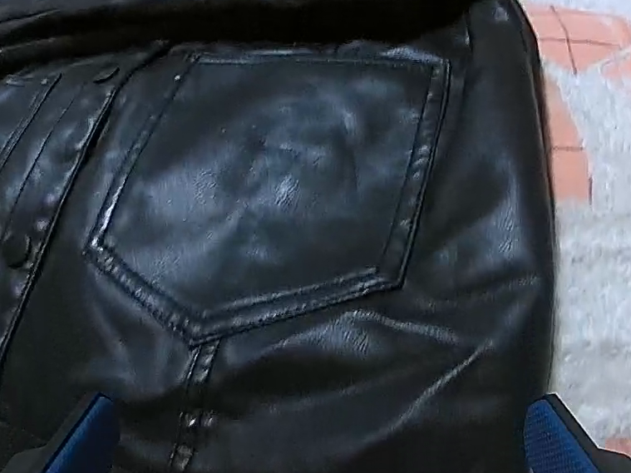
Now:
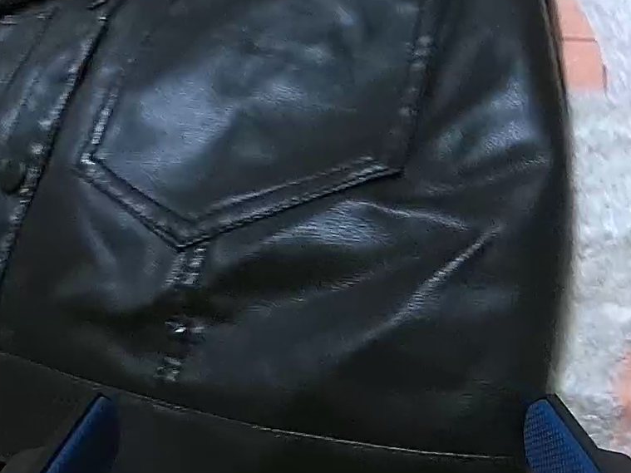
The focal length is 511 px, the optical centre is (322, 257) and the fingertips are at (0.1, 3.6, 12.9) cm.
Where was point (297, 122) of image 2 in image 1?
[302, 227]
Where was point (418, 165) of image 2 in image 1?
[418, 278]
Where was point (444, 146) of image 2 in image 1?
[441, 262]
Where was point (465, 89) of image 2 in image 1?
[461, 205]
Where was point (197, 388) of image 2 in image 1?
out of view
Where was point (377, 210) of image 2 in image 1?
[379, 322]
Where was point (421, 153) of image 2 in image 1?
[420, 267]
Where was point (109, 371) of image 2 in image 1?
[121, 453]
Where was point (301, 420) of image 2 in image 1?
out of view
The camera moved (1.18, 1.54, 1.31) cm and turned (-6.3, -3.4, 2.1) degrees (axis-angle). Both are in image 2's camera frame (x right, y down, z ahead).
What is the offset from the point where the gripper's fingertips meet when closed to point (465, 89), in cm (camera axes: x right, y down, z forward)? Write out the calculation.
In image 1: (461, 205)
Lens distortion: too large to triangulate
Estimated depth ≈ 15.5 cm
Right of the camera ≈ 4.6 cm
Down from the camera ≈ -5.5 cm
Offset = (right, down, depth) − fingertips = (4.6, -5.5, 15.5) − (0.1, 3.6, 12.9) = (4.5, -9.1, 2.6) cm
Between the fingers? no
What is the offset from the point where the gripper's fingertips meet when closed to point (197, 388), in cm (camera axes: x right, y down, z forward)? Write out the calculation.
In image 1: out of view, so can't triangulate
Estimated depth ≈ 13.9 cm
Right of the camera ≈ -3.5 cm
Down from the camera ≈ 3.7 cm
Offset = (right, down, depth) − fingertips = (-3.5, 3.7, 13.9) − (0.1, 3.6, 12.9) = (-3.6, 0.1, 1.0) cm
Between the fingers? maybe
